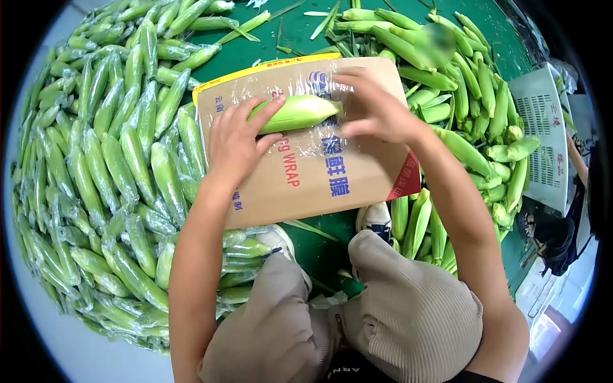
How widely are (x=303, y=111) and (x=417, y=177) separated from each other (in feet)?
0.856

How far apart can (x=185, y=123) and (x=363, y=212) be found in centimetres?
56.0

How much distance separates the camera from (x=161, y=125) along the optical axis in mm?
418

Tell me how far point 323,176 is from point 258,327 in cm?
27.2

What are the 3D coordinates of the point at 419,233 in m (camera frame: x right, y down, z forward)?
(0.329, 0.121, 0.484)

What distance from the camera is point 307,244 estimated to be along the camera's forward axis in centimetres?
59.6

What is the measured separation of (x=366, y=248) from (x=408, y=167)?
18.2cm

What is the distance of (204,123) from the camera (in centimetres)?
34.1

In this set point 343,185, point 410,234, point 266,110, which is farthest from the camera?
point 410,234

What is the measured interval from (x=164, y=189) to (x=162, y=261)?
0.162 metres

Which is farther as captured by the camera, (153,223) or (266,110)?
(153,223)

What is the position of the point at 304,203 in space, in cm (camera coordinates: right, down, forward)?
(0.1, 2.3, 37.2)

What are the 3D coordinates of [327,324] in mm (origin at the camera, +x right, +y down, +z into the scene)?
(52, 294, 359)

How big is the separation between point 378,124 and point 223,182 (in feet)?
0.811

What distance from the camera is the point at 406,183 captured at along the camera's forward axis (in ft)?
1.174

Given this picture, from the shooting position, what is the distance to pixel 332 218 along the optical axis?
59.5 cm

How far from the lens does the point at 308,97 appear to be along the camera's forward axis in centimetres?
29.5

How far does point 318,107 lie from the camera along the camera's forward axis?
11.74 inches

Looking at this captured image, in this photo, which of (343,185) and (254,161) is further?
(343,185)

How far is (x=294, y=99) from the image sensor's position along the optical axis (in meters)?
0.291

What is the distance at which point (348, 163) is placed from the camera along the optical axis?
356mm

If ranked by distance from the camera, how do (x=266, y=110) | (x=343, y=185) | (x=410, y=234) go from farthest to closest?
(x=410, y=234), (x=343, y=185), (x=266, y=110)

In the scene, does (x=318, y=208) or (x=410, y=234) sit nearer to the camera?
(x=318, y=208)
